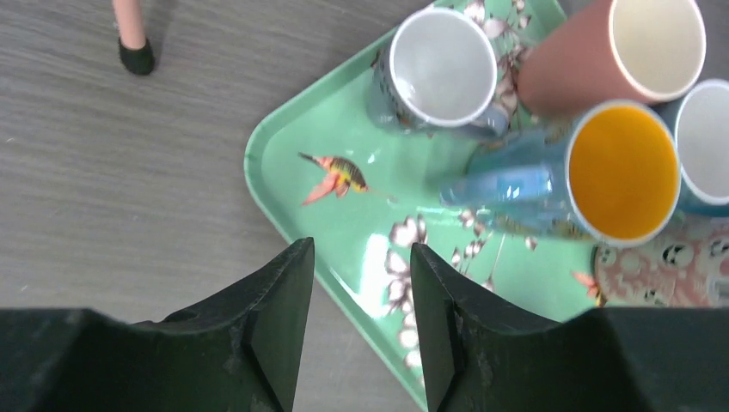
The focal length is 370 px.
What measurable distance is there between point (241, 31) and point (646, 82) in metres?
0.290

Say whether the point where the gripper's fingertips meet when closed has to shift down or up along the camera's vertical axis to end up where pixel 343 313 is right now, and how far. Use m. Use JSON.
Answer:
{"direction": "down", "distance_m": 0.067}

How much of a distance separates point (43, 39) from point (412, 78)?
243mm

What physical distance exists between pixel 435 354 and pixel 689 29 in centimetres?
29.7

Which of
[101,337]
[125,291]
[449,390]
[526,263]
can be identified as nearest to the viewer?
[101,337]

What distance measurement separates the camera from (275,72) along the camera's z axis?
0.280m

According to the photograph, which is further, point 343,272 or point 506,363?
point 343,272

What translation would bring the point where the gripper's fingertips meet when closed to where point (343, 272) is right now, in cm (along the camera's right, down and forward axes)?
(-1.5, 3.4, 13.8)

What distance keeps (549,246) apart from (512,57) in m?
0.173

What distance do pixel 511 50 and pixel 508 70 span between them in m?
0.019

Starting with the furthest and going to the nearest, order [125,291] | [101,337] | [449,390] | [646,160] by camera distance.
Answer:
1. [125,291]
2. [646,160]
3. [449,390]
4. [101,337]

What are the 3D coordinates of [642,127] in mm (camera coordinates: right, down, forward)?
(166, -48, 222)

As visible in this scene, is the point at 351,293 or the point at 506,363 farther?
the point at 351,293

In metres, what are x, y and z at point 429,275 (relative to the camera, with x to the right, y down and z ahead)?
(0.018, 0.019, 0.104)

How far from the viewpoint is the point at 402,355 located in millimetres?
300

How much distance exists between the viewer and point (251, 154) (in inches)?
10.19

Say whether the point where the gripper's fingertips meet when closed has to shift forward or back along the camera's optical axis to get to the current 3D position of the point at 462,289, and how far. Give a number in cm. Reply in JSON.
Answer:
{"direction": "back", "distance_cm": 5.6}

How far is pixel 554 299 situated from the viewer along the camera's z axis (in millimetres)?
337

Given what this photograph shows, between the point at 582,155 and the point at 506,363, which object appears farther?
the point at 582,155

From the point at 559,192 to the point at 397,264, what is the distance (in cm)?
13.5

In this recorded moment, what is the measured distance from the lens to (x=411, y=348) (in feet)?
0.991

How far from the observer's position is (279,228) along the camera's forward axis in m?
0.263

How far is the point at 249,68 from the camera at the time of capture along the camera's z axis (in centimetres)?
27.5

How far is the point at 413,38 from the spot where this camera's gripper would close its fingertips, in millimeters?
140

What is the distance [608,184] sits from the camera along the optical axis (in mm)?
258

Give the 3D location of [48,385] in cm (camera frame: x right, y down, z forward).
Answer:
(-2.6, 1.5, 3.0)

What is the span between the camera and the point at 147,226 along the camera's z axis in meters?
0.257
